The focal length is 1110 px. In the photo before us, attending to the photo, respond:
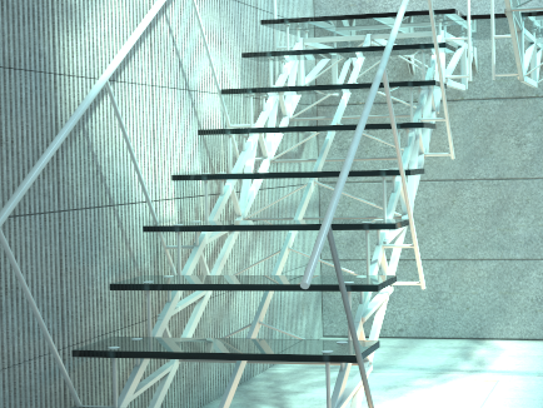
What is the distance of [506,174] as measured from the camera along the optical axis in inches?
215

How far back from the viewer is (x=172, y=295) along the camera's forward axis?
3.56m

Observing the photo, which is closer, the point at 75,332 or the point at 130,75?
the point at 75,332

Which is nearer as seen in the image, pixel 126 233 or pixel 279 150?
pixel 126 233

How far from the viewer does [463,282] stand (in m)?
5.57

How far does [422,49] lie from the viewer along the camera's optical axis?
4247 mm

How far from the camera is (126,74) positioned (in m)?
3.74

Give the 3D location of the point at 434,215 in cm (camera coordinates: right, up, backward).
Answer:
(83, -6, -560)

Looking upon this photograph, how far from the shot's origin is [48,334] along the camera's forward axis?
3076 mm

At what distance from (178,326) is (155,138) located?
70cm

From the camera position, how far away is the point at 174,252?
4086mm

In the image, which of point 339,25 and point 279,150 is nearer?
point 339,25

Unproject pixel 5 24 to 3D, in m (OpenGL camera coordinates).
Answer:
(-0.72, 0.49, -3.07)

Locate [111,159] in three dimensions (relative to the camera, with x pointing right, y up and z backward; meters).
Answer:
(-0.51, 0.14, -3.65)

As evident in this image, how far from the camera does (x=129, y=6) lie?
3.77 metres

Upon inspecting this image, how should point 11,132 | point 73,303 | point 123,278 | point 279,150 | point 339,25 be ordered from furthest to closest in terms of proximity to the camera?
point 279,150 > point 339,25 > point 123,278 > point 73,303 > point 11,132

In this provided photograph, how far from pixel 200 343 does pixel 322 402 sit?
4.02 feet

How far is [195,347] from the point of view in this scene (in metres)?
3.14

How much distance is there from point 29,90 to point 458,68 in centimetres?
287

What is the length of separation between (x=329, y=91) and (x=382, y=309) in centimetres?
105

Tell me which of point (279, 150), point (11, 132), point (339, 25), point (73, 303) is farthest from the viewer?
point (279, 150)

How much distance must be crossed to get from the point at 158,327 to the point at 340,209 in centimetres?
244

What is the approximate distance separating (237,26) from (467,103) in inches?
55.4
